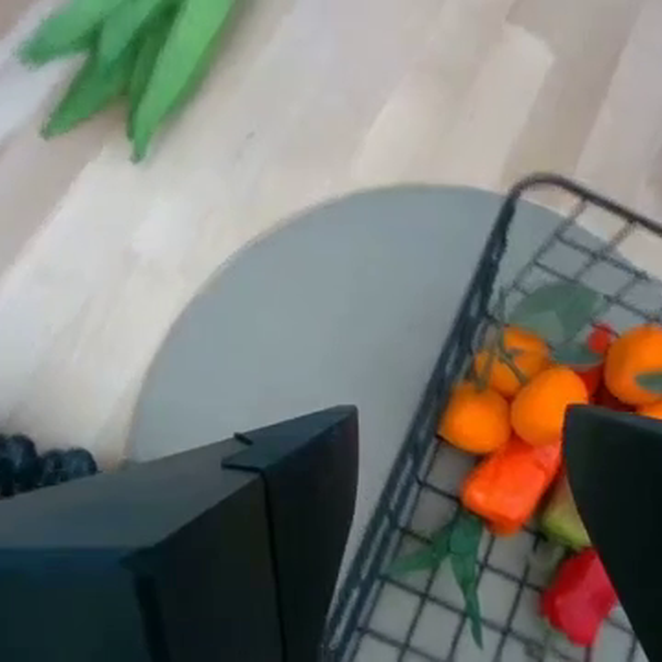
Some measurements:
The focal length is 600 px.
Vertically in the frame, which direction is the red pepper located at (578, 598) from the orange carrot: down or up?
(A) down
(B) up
(A) down
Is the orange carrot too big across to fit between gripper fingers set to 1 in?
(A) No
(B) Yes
(B) Yes
